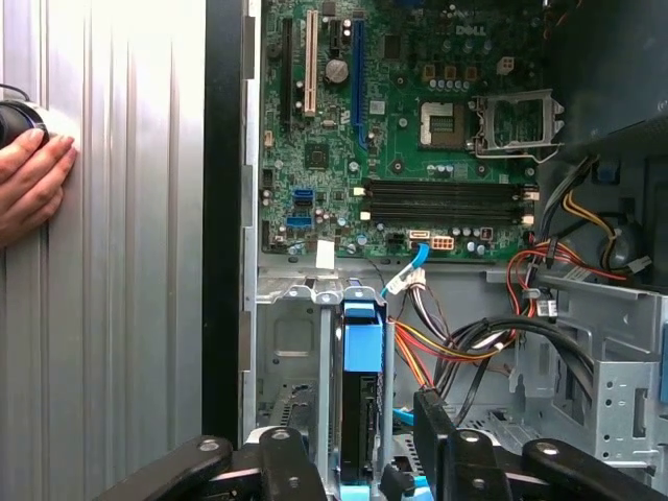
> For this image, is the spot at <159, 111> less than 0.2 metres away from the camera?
no
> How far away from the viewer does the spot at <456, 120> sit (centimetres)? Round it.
approximately 37 centimetres
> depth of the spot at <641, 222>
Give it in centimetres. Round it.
approximately 39 centimetres
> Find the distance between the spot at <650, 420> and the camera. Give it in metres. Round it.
approximately 0.24 metres
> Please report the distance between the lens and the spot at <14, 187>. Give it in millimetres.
approximately 345 millimetres
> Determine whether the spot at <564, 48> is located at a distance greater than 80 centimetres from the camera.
no
